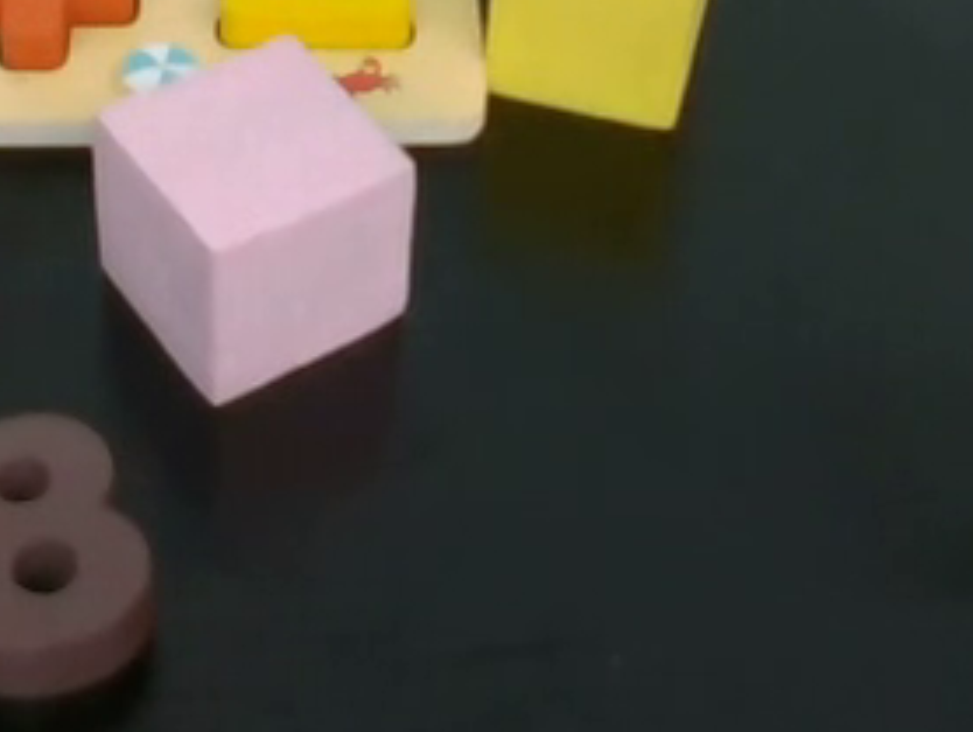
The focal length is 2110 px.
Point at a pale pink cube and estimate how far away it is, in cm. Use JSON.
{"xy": [257, 197], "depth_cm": 26.8}
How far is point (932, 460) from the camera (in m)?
0.282
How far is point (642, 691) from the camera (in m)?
0.251
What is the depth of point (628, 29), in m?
0.322
